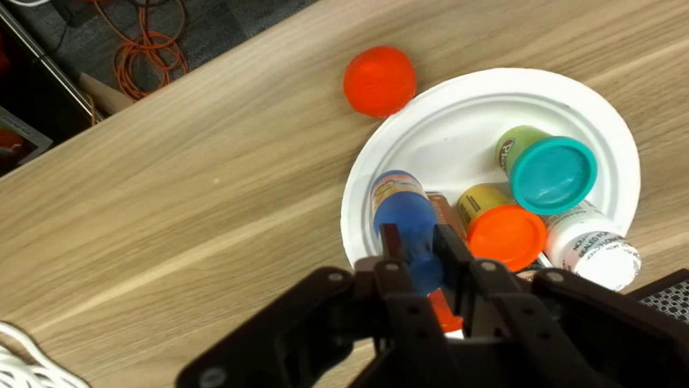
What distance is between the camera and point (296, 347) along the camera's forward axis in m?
0.098

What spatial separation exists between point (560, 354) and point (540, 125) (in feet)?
0.780

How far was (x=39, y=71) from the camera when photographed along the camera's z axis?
130.7cm

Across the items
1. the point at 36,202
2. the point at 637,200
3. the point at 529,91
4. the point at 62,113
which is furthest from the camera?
the point at 62,113

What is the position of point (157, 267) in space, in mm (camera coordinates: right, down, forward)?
(-164, 61, 342)

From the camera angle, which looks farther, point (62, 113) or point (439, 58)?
point (62, 113)

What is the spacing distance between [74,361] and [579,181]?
47.3 cm

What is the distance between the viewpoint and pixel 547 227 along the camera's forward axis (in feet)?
0.889

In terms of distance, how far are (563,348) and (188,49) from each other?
1.509 meters

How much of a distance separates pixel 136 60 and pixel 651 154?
151.9 cm

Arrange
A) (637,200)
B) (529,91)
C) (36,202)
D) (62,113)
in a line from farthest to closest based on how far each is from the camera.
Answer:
(62,113) > (36,202) > (637,200) > (529,91)

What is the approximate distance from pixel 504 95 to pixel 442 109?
4.2 centimetres

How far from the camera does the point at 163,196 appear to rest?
31.3 cm

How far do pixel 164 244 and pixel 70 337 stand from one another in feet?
0.497

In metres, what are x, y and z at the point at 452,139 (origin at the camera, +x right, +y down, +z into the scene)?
(0.078, -0.042, 0.291)

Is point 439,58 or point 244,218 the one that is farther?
point 244,218

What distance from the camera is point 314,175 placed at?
306 mm

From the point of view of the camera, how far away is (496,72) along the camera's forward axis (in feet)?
0.838

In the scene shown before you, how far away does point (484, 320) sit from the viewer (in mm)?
112

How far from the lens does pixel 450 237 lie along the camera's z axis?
6.00 inches

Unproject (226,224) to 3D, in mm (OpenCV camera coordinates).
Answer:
(-99, 23, 324)

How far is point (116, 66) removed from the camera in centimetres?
139.2

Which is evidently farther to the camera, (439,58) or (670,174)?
(670,174)
